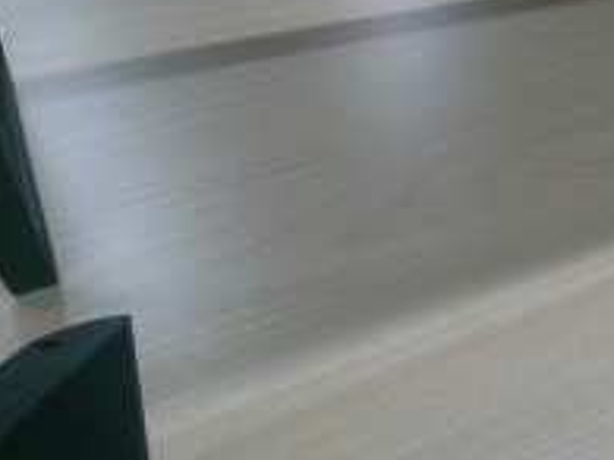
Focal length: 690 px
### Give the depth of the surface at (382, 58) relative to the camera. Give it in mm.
I'd estimate 424 mm.

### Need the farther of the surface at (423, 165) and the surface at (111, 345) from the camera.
The surface at (423, 165).

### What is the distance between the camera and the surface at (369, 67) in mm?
Roughly 412 mm.

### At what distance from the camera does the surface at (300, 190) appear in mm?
About 304 mm.

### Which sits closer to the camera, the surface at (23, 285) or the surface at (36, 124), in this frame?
The closer one is the surface at (23, 285).

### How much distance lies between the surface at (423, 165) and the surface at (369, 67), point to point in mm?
Roughly 119 mm in a straight line.

